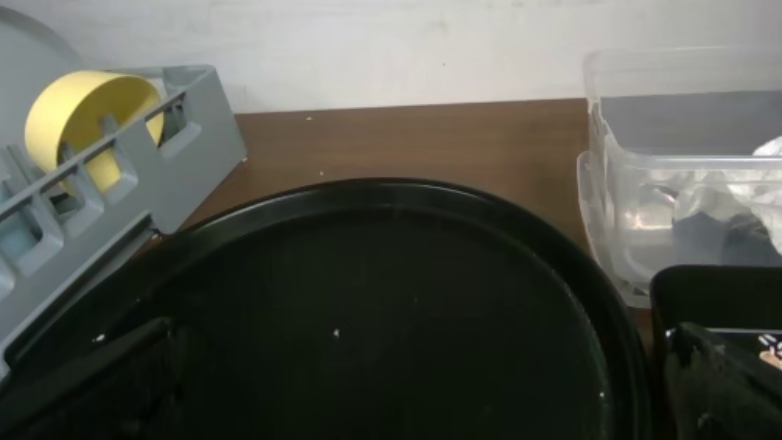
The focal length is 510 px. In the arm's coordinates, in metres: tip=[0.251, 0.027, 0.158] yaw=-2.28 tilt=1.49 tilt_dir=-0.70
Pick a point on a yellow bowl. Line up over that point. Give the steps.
Yellow bowl: pixel (90, 94)
Going straight down, the gripper lands: below the picture
Error right in the picture ≈ -0.281 m
Error up in the picture ≈ 0.315 m
Picture right, in the arm's axes = (cos(yaw), sin(yaw)) = (cos(-2.28), sin(-2.28)) = (-0.651, -0.759)
Picture up, in the arm's axes = (-sin(yaw), cos(yaw)) = (0.759, -0.651)
Move = error right * picture right + error up * picture up = -0.281 * (-0.651, -0.759) + 0.315 * (0.759, -0.651) = (0.422, 0.008) m
New position = tip + move = (0.251, 0.027) + (0.422, 0.008) = (0.673, 0.035) m
Length of the move = sqrt(0.422^2 + 0.008^2) = 0.422 m
Lined up before moving (within 0.02 m)? 0.422 >= 0.02, so no
